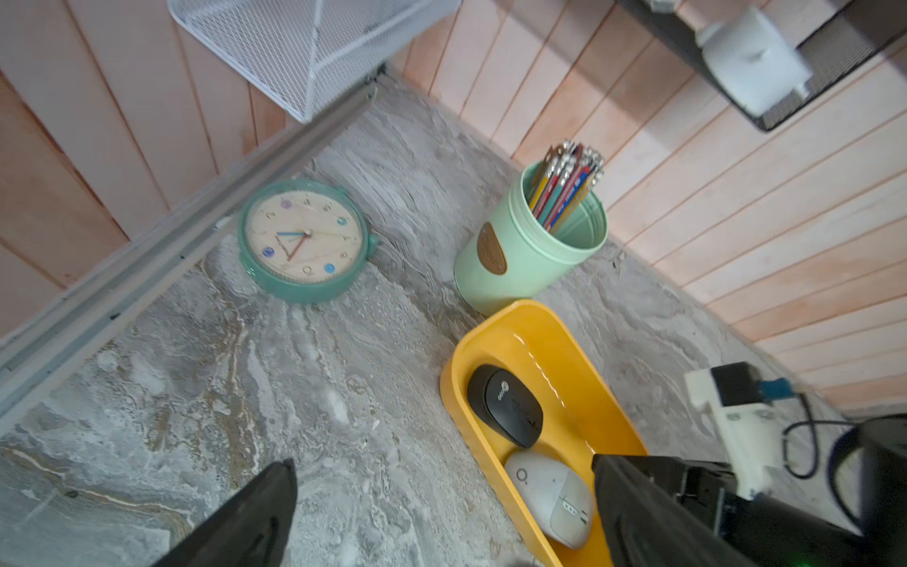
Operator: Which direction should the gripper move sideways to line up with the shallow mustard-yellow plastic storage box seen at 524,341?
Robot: right
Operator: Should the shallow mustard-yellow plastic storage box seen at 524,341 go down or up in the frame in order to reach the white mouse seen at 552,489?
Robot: down
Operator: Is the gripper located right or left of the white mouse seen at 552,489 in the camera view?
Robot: left
